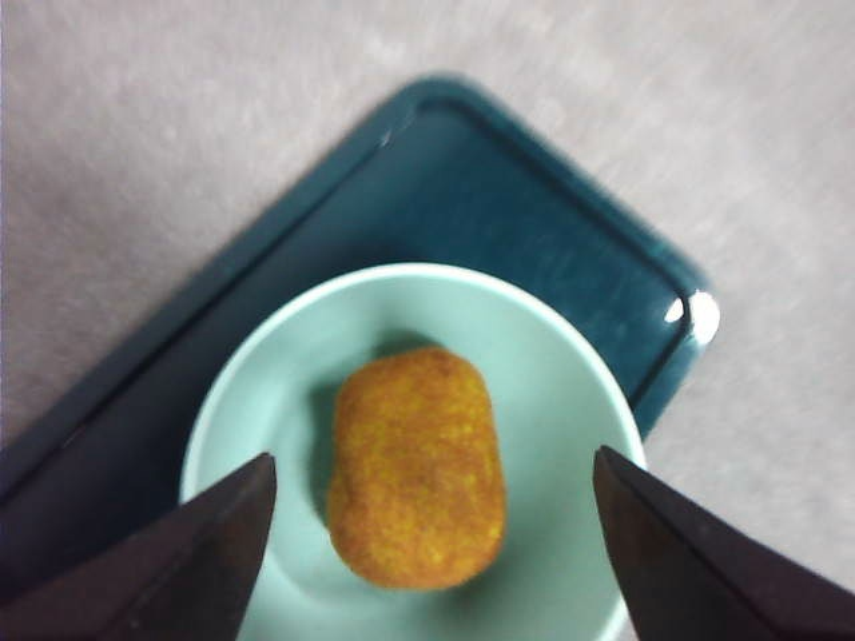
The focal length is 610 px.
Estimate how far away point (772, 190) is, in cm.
28.7
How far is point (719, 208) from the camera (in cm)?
27.8
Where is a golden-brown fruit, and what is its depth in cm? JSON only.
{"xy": [417, 486], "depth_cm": 16.8}
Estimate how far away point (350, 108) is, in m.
0.257
